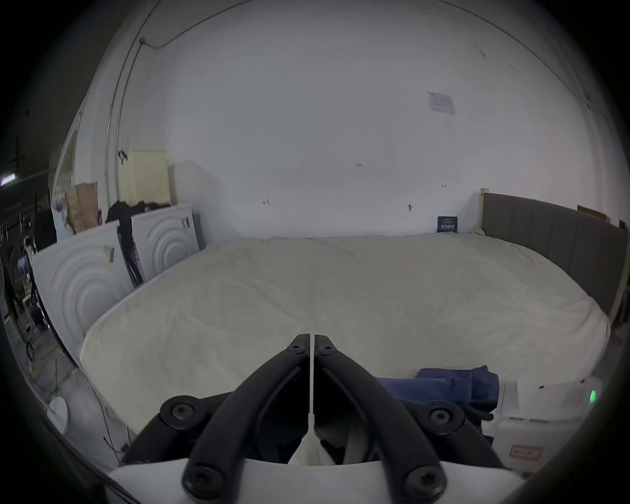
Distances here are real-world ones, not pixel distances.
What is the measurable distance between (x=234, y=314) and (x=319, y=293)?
248 mm

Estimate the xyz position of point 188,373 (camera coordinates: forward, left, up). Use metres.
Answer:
(0.263, 0.253, -0.239)

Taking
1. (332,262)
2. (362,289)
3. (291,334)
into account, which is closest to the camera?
(291,334)

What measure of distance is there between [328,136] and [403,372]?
4.113 feet

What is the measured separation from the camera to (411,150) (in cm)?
100.9

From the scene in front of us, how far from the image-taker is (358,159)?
3.555 ft

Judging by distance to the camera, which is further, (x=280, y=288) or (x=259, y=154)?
(x=259, y=154)

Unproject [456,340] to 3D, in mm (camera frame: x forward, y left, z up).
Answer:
(296, -302, -188)

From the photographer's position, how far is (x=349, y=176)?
112.8 cm

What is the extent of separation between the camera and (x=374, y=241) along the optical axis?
1.000m

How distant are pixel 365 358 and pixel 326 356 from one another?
28.0 cm

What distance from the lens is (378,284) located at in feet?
1.817

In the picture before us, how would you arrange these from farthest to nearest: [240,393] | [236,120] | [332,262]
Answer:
[236,120] → [332,262] → [240,393]

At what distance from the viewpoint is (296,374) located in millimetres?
72

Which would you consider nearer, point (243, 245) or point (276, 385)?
point (276, 385)

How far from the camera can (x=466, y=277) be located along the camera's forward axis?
1.685 feet

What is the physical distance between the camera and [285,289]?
0.565 metres

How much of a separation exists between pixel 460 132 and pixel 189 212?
6.891ft

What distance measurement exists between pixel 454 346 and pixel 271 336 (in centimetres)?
39.6

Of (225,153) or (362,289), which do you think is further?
(225,153)

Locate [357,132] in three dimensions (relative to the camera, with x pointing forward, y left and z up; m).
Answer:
(1.024, -0.273, 0.779)

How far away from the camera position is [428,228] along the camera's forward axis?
45.50 inches

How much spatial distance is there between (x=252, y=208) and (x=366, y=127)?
3.159 feet
